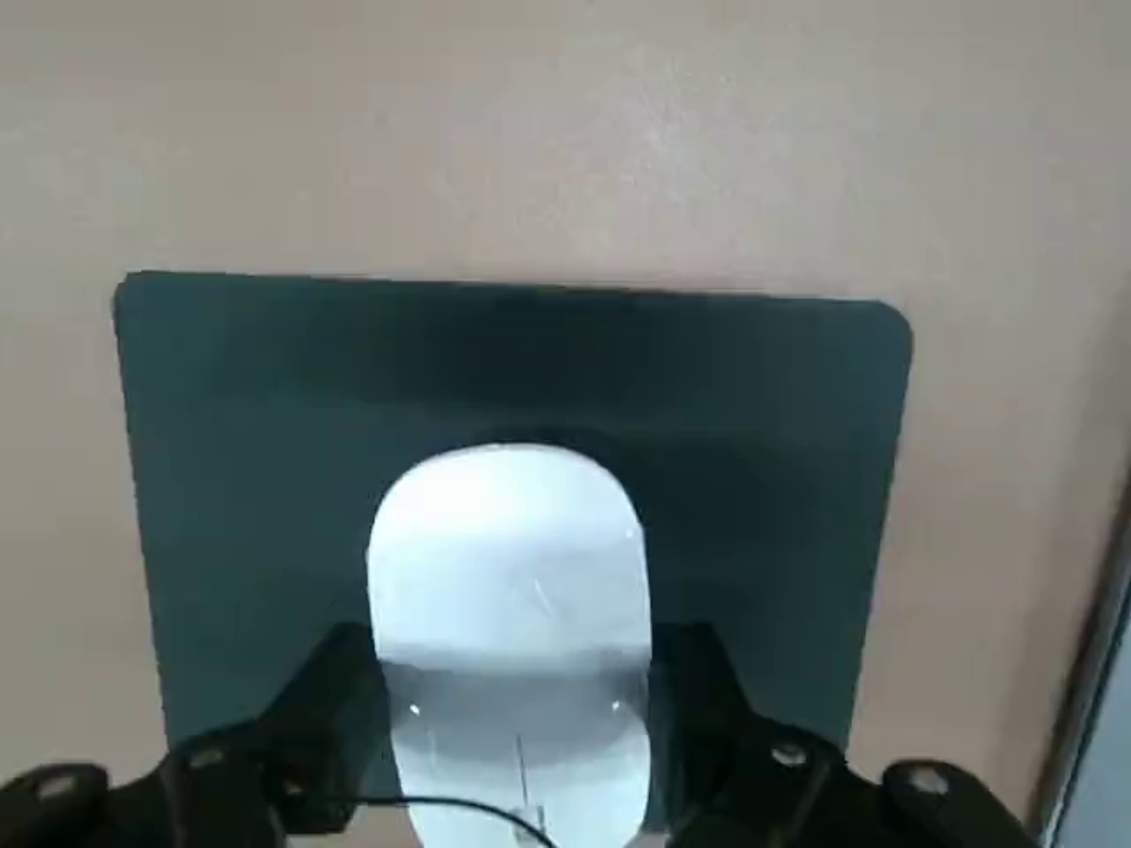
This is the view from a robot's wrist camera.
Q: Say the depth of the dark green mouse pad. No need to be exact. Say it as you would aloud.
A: eighteen centimetres
